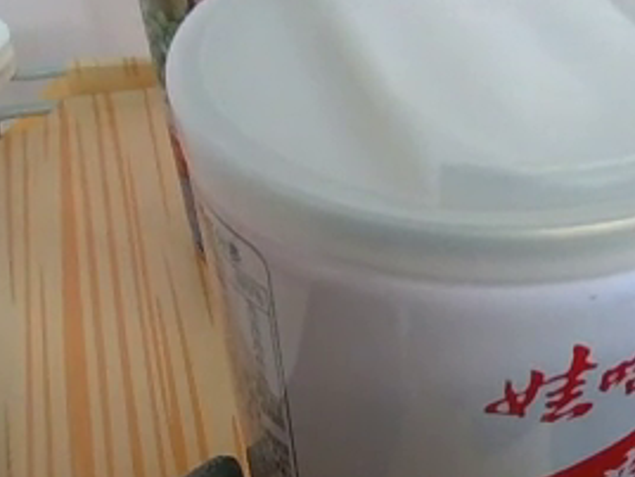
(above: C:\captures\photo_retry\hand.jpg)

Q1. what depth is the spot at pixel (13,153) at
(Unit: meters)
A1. ~0.293 metres

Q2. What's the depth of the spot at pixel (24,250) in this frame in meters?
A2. ~0.258 metres

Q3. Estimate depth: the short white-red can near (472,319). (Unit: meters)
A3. ~0.079 metres

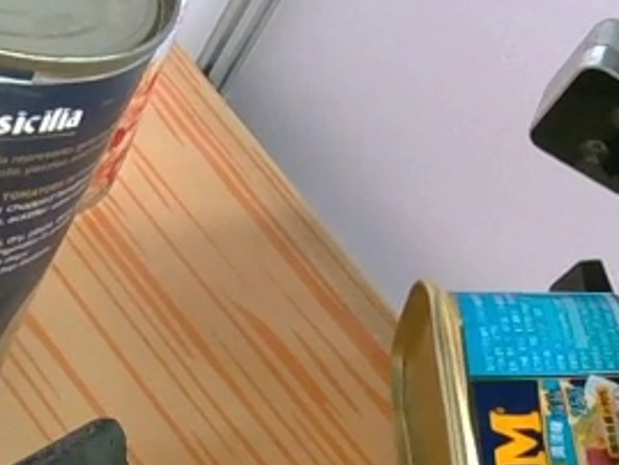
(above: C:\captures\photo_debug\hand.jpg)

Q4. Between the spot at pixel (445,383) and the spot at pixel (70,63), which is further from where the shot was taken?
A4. The spot at pixel (445,383)

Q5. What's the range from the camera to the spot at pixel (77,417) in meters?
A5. ~0.217 metres

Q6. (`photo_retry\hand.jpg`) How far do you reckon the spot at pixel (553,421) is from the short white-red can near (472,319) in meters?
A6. ~0.017 metres

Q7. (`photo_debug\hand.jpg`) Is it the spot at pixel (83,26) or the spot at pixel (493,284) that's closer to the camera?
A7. The spot at pixel (83,26)

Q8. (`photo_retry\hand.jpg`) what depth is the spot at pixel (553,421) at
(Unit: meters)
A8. ~0.087 metres

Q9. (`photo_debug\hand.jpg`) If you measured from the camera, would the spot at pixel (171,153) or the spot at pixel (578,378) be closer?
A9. The spot at pixel (578,378)

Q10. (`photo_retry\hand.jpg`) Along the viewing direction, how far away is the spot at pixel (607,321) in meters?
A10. ~0.080 metres

